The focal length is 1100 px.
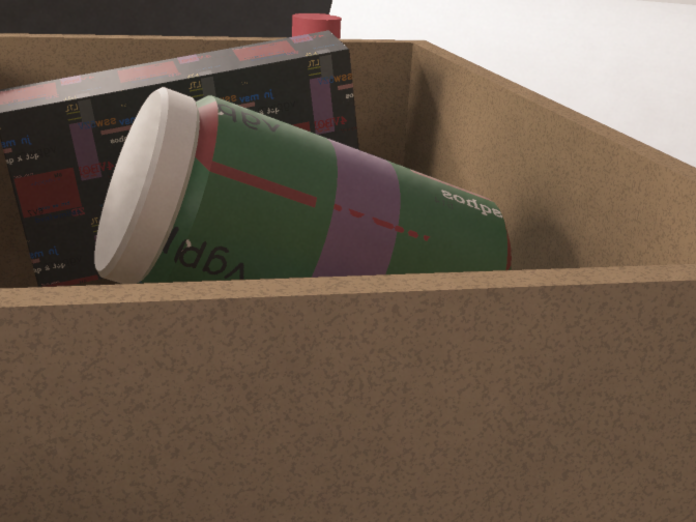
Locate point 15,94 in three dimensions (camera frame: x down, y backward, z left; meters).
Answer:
(-0.084, -0.551, 0.168)

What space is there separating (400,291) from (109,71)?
355mm

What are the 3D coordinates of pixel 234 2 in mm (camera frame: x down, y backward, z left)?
(-191, -810, 84)

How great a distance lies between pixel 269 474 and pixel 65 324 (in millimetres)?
63

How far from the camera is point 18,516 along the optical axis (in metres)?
0.253

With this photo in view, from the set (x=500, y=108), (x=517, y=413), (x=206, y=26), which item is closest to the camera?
(x=517, y=413)

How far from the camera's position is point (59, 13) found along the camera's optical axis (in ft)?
2.420

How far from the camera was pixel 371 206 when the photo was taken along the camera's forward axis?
0.412 metres

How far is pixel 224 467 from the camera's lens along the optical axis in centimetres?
26.2

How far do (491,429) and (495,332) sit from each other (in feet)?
0.087

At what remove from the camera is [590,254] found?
1.460 ft

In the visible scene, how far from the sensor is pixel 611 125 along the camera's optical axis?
1.290 metres

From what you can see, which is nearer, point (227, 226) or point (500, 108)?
point (227, 226)

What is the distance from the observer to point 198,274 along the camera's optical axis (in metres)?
0.395

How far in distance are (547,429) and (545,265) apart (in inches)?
8.25

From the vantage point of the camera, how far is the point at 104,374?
0.246 metres
